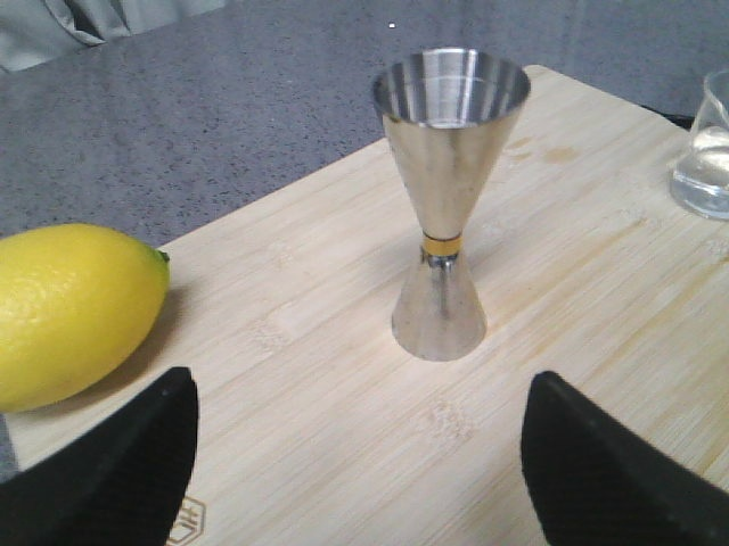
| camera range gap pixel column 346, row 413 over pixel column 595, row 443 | 13 centimeters |
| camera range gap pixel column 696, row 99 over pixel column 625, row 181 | 8 centimeters |
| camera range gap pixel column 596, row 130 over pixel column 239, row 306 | 8 centimeters |
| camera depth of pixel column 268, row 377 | 23 centimeters |
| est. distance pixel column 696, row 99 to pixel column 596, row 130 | 11 centimeters |
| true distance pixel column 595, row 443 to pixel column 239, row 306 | 20 centimeters |
